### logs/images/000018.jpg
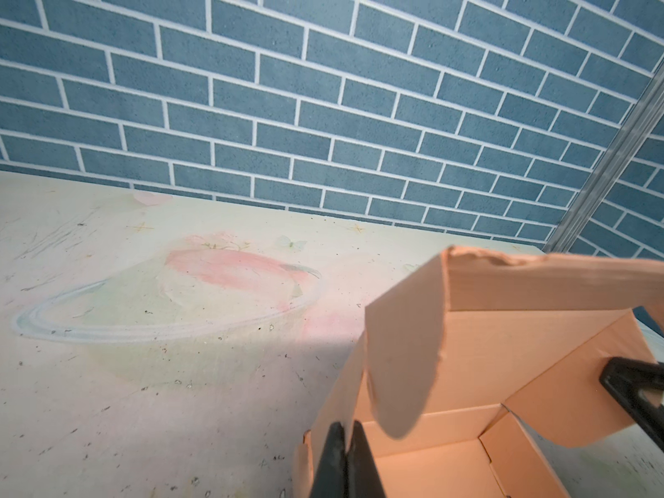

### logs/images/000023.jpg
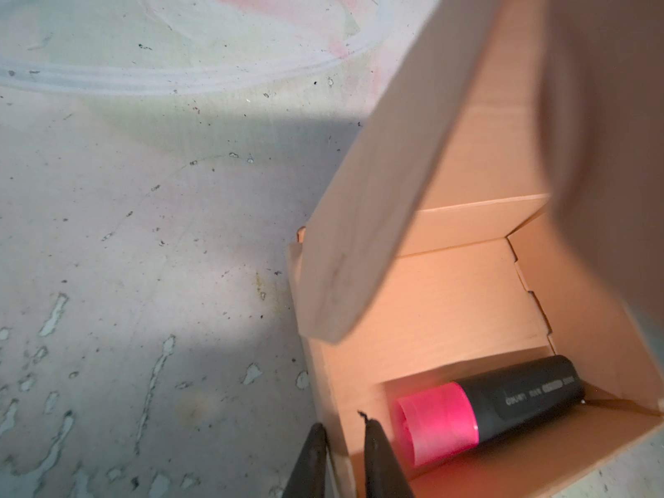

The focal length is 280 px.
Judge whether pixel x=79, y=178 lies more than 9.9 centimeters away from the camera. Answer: Yes.
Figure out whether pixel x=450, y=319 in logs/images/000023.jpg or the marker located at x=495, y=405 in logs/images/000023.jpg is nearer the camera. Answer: The marker located at x=495, y=405 in logs/images/000023.jpg.
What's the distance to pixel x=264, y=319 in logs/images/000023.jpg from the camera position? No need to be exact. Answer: 14 centimeters.
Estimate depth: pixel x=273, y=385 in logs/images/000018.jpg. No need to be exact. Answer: 22 centimeters.
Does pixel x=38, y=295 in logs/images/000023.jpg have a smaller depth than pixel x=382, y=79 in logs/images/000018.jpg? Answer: Yes.
